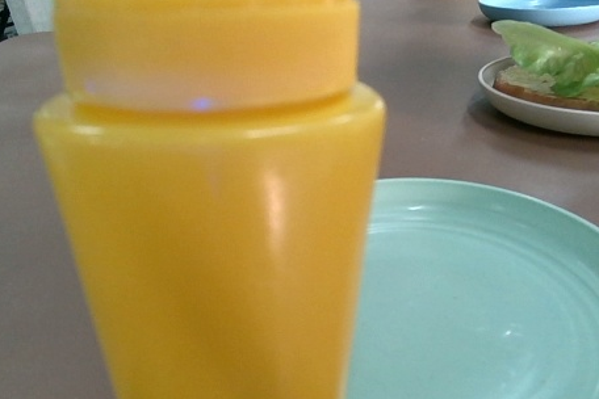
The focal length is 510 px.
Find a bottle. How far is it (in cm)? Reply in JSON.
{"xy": [221, 269], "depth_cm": 6.0}
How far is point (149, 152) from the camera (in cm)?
5.4
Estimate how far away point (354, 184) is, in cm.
6.5
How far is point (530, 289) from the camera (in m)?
0.245
